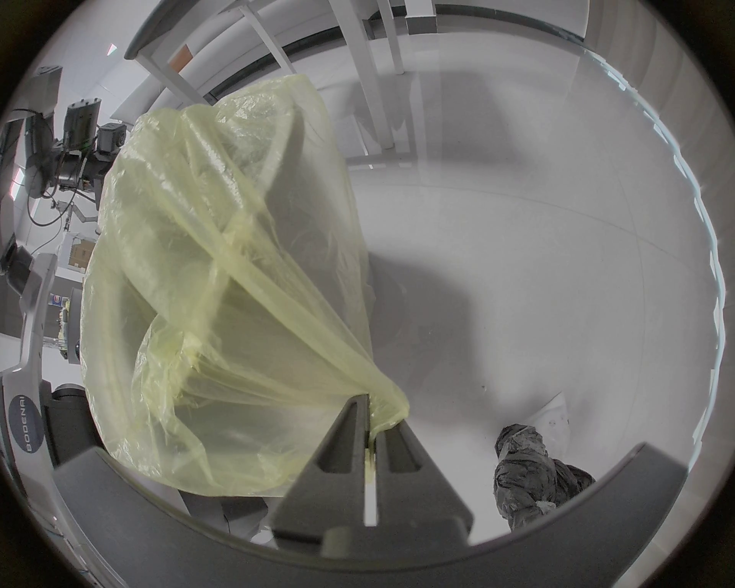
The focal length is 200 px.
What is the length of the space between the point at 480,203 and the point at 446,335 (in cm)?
21.0

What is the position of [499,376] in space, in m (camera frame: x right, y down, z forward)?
(0.174, 0.108, 0.221)

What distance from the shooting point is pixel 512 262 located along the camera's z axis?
0.789 ft

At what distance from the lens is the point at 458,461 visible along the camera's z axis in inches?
8.35

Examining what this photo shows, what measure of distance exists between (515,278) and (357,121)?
466 millimetres

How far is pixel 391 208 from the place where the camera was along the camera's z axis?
1.004 ft

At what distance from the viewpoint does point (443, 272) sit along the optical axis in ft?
0.88

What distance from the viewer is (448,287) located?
0.857 ft

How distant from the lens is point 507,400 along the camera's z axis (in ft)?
0.69

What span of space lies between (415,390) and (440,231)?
0.751ft

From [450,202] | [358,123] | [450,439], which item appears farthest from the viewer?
[358,123]

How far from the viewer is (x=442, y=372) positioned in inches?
9.61

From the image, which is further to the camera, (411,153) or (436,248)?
(411,153)

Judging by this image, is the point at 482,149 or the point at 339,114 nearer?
the point at 482,149

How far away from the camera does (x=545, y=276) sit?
0.731 feet

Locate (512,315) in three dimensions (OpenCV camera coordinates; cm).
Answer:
(19.4, 2.8, 23.0)

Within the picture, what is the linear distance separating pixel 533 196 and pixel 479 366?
281 mm

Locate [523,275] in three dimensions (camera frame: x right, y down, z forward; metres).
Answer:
(0.219, -0.027, 0.233)

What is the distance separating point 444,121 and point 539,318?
0.41 metres

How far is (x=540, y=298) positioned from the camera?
0.725 feet

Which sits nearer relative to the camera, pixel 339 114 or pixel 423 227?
pixel 423 227

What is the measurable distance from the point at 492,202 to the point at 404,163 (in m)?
0.17

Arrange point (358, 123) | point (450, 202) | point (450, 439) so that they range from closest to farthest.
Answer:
point (450, 439) → point (450, 202) → point (358, 123)
